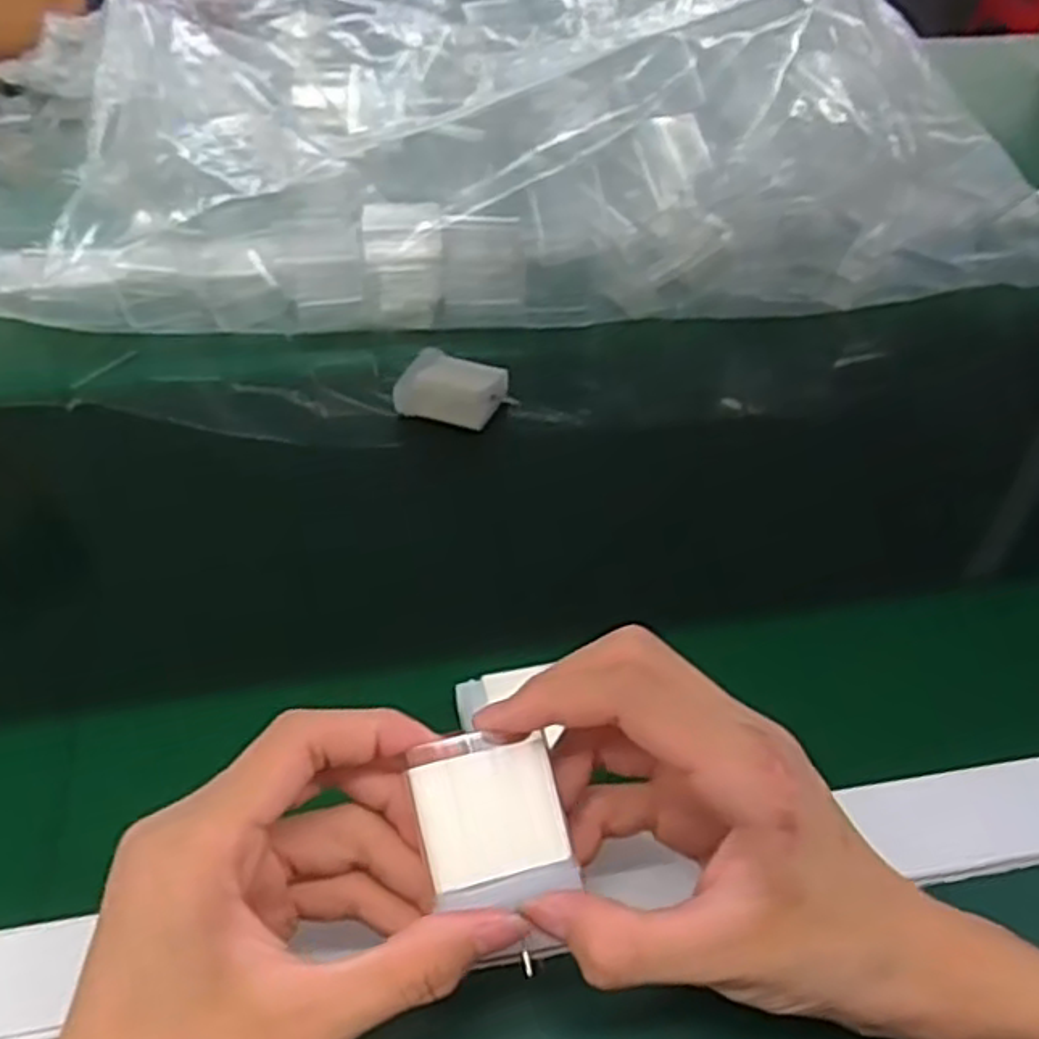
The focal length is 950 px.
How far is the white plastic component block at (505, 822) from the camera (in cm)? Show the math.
Edge pixels: (471, 733), (514, 911)
Physical size: about 5.1 cm
Size in the image = sqrt((514 - 471)^2 + (911 - 733)^2) = 183 px
Distance = focal length * physical size / size in the image = 950 * 5.1 / 183 = 26.5 cm
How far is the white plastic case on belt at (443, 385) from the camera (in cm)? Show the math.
Edge pixels: (400, 376), (500, 406)
Physical size: about 5.5 cm
Size in the image = sqrt((500 - 400)^2 + (406 - 376)^2) = 104 px
Distance = focal length * physical size / size in the image = 950 * 5.5 / 104 = 50.2 cm
